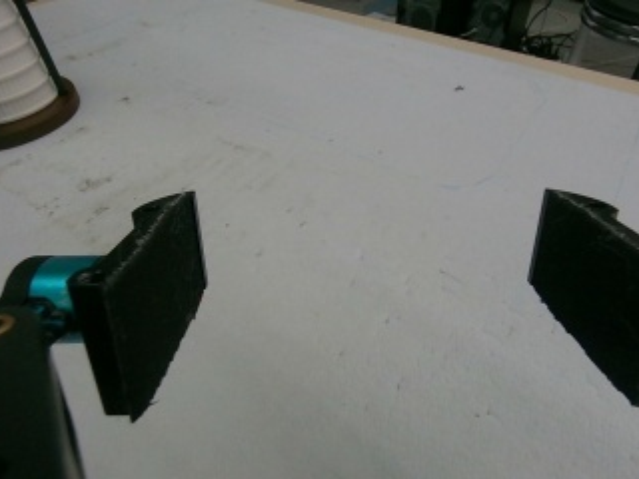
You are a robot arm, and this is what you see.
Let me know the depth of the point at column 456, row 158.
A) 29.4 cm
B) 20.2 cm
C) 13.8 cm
A
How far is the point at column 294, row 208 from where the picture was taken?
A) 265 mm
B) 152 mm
A
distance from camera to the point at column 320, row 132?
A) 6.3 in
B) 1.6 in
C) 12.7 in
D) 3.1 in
C
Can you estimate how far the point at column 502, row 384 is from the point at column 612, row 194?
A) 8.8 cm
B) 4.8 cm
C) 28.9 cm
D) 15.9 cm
D
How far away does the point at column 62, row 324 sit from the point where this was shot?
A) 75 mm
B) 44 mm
A
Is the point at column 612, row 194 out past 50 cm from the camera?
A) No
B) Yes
A
